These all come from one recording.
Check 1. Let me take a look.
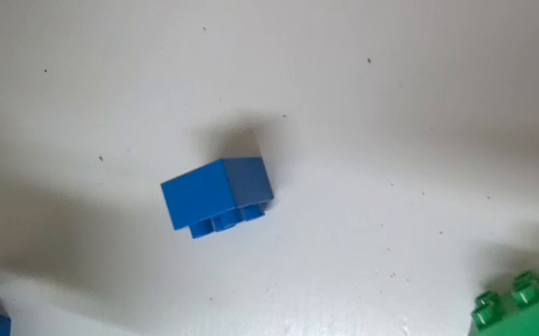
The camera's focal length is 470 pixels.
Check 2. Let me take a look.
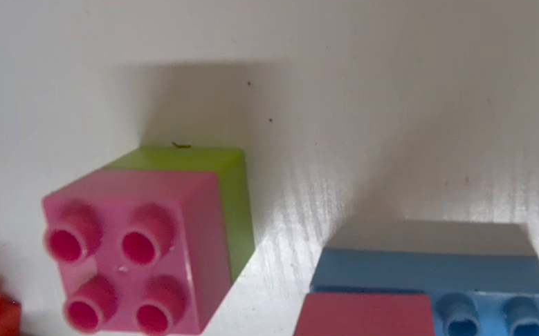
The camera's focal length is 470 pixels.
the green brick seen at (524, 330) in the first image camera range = 135 mm
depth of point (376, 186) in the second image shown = 128 mm
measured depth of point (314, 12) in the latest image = 120 mm
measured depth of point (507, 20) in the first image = 164 mm
